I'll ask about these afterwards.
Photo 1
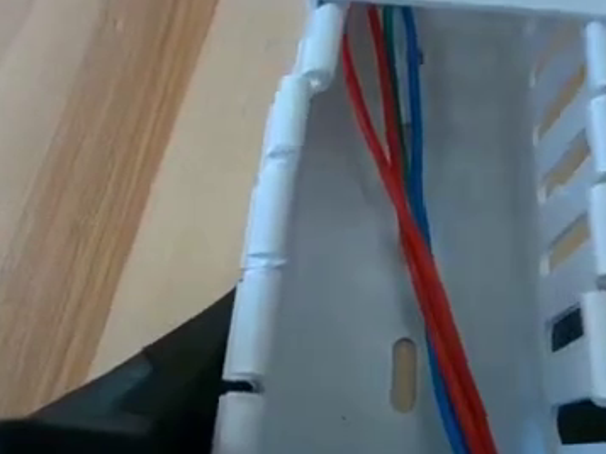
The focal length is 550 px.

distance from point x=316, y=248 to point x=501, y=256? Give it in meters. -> About 0.042 metres, straight-line.
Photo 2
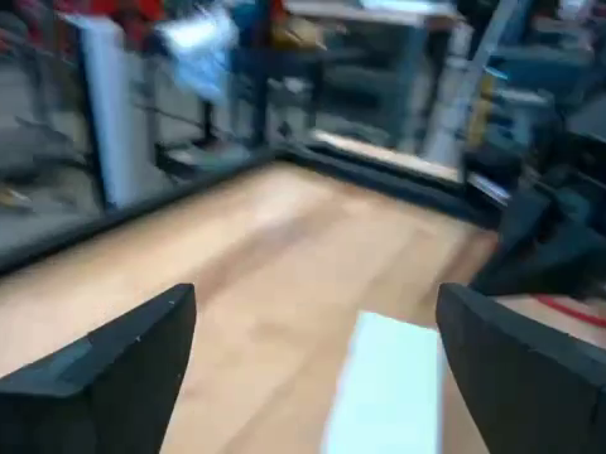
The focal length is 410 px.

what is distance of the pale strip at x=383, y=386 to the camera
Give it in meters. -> That's 0.233 metres.
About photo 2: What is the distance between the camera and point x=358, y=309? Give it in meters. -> About 0.357 metres.
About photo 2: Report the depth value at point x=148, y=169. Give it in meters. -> Around 2.205 metres.
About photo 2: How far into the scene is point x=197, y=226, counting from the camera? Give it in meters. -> Approximately 0.443 metres.
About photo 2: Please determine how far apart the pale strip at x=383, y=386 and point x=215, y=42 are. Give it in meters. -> About 1.664 metres, straight-line.
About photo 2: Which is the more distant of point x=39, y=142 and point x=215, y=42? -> Looks like point x=39, y=142.
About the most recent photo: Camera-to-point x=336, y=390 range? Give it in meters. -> It's roughly 0.280 metres from the lens.
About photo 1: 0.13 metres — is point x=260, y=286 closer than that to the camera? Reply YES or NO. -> YES
